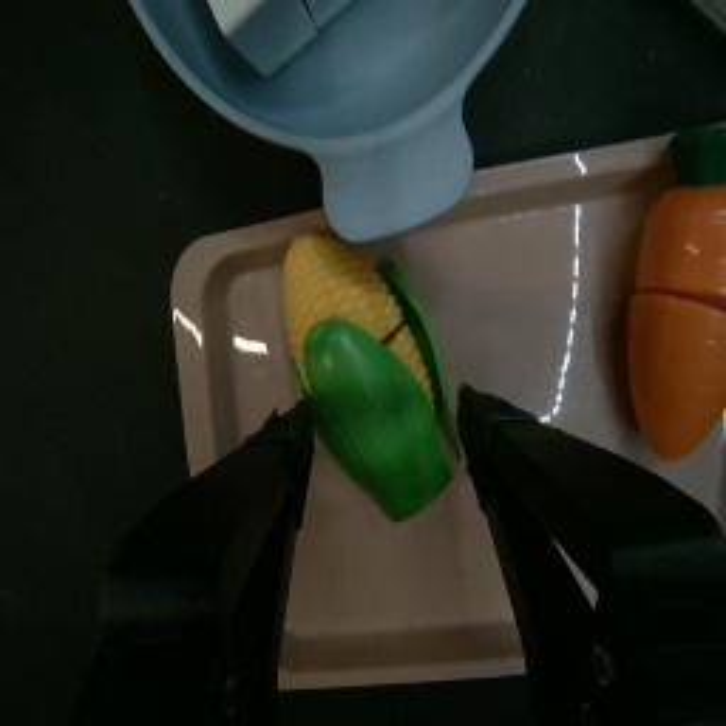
> How long would a straight line from the spot at (225,565) to the spot at (80,41) be? [centimetres] Tell me briefly.
Roughly 17 cm in a straight line.
> nearer the camera? the spot at (180,262) or the spot at (662,222)
Answer in a sentence.
The spot at (662,222) is closer.
> What's the depth to the spot at (134,503)? [centimetres] Tell me briefly.
Close to 19 cm.
> Tell me the distance from the viewpoint to the spot at (225,565). [centimetres] Answer in a sentence.
It's about 7 cm away.
> Report the depth value at the spot at (80,41). [centimetres] Answer in a sentence.
The spot at (80,41) sits about 17 cm away.
> Let me know the depth of the spot at (63,679). [centimetres] Answer in a sentence.
Its depth is about 20 cm.
